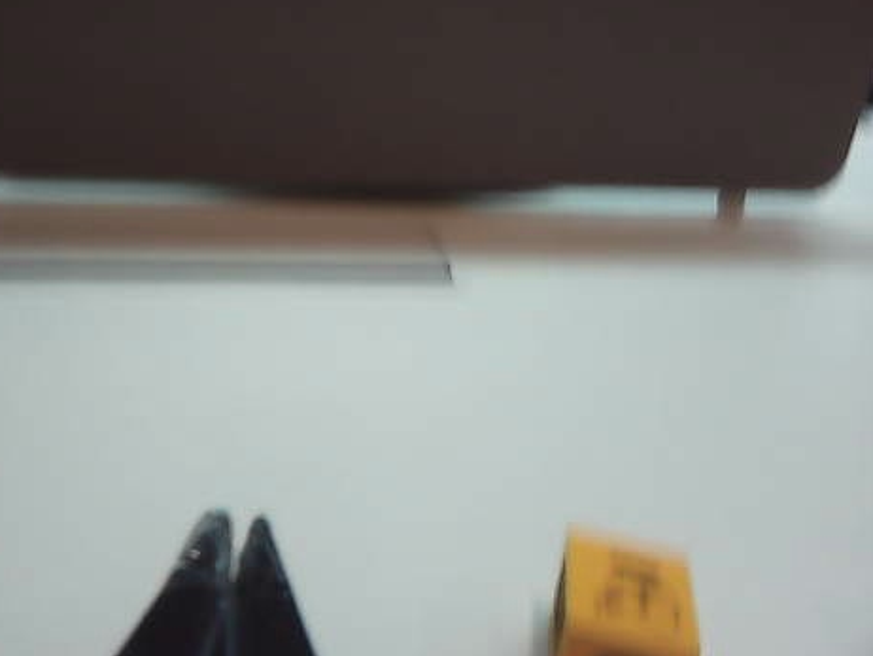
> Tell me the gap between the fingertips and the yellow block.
11.9 in.
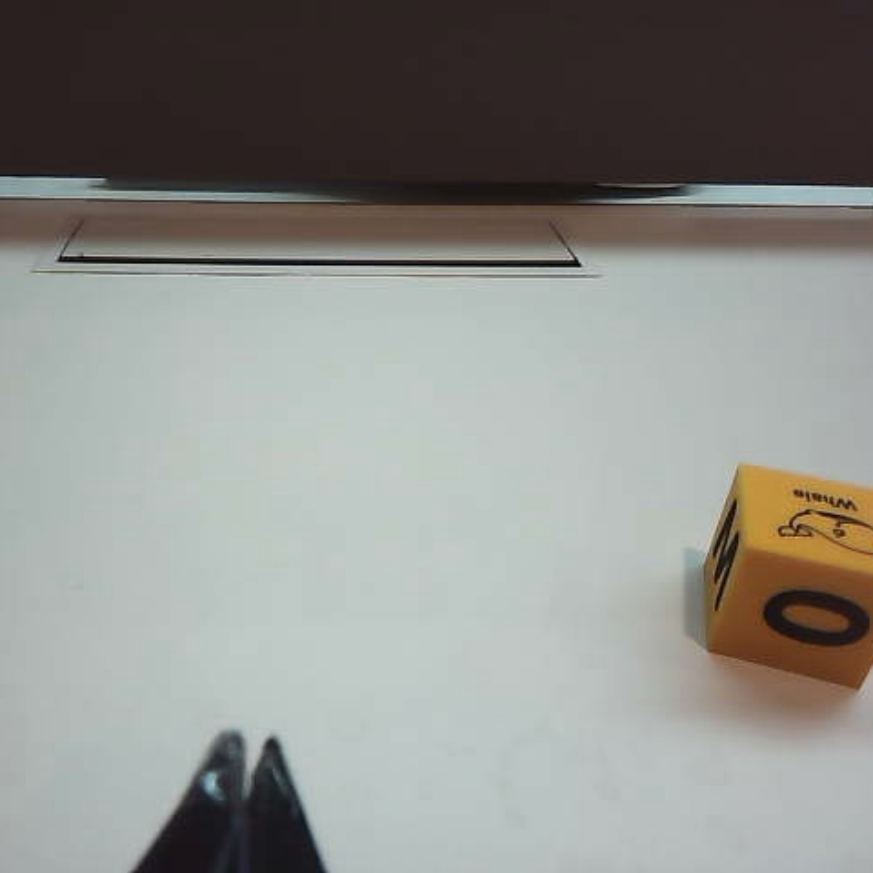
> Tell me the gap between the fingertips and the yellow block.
9.3 in.
